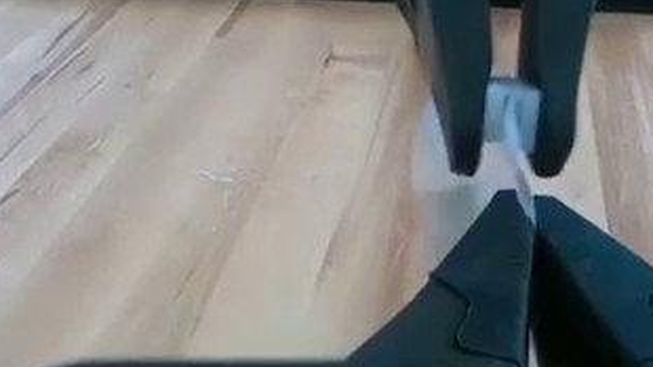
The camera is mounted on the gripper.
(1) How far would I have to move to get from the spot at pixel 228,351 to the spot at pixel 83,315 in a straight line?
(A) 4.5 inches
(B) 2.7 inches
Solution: B
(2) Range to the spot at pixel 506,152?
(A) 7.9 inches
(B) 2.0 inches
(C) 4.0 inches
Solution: C
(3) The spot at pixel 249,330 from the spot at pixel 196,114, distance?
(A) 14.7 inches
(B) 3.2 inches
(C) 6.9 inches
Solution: C
